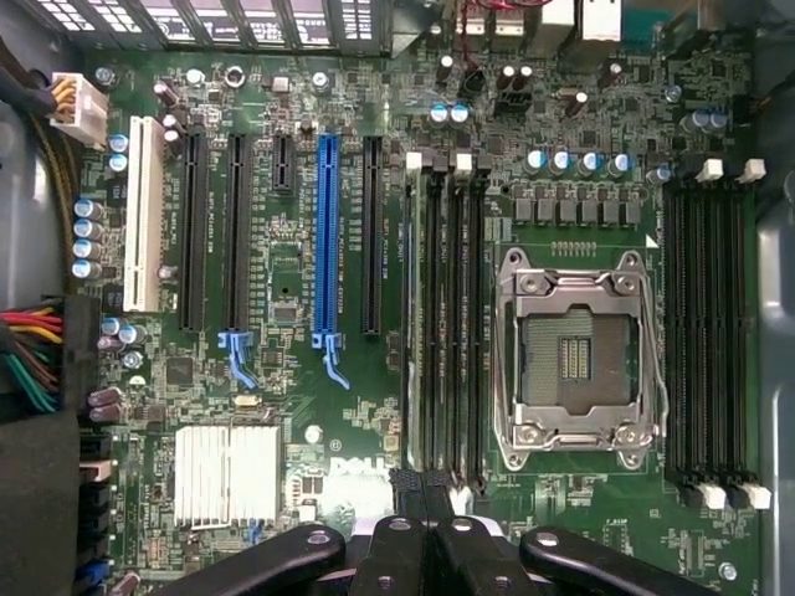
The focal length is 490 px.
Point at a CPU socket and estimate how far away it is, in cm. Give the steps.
Position in the image: (578, 378)
Opposite edges: (578, 271), (580, 451)
Span in pixels = sqrt((580 - 578)^2 + (451 - 271)^2) = 180 px
Physical span: about 8.3 cm
Distance from the camera = focal length * physical span / span in pixels = 490 * 8.3 / 180 = 22.6 cm
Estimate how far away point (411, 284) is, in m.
0.227
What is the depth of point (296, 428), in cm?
22.4
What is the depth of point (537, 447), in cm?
22.4
